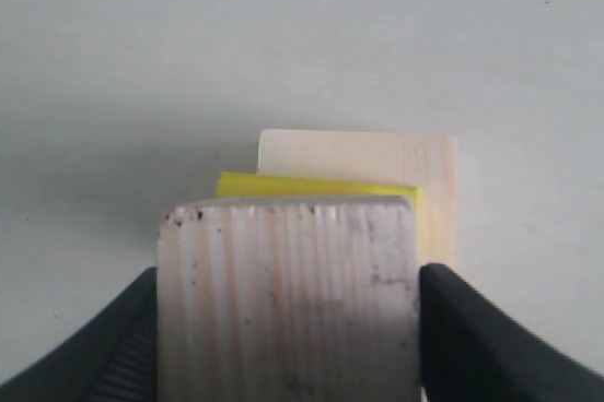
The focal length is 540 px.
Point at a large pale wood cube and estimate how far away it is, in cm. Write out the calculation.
Pixel: (287, 335)
Opposite edges: (159, 319), (418, 317)
Apparent span = sqrt((418 - 159)^2 + (319 - 317)^2) = 259 px
Real span ≈ 4.8 cm
Distance = focal length * real span / apparent span = 540 * 4.8 / 259 = 10.0 cm
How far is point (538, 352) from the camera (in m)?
0.081
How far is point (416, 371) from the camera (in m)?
0.098
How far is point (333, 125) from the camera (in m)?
0.302
